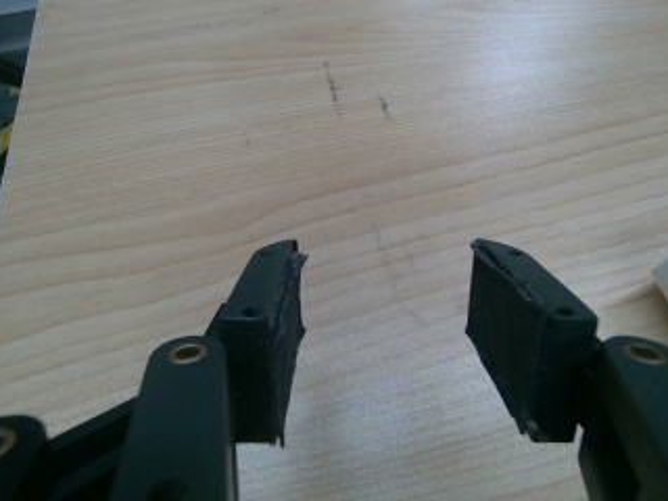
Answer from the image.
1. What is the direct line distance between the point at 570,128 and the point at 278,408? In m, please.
0.180 m
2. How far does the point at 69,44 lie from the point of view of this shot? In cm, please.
24.7 cm
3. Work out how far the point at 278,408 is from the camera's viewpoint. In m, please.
0.079 m
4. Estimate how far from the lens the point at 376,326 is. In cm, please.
15.2 cm
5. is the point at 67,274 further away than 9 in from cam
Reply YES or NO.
NO
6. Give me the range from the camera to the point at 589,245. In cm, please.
16.4 cm
